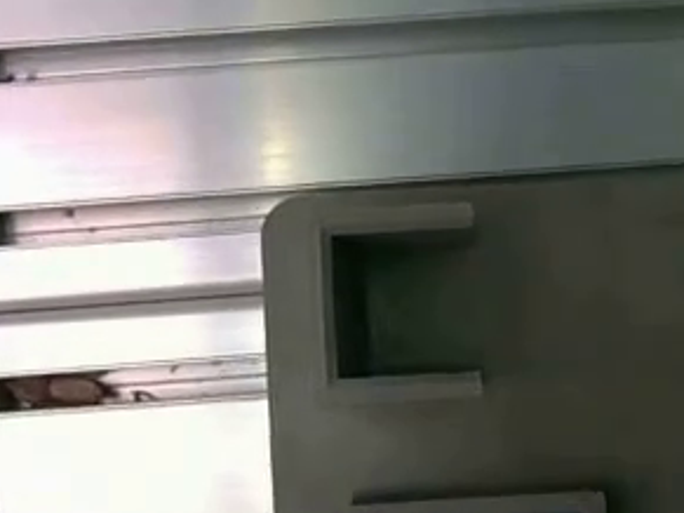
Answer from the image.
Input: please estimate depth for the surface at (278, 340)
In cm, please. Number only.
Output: 22.1
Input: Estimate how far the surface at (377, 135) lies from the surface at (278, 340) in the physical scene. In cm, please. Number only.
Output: 5.5
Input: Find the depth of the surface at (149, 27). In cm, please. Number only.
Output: 23.6
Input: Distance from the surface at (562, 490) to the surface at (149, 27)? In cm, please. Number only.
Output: 15.0
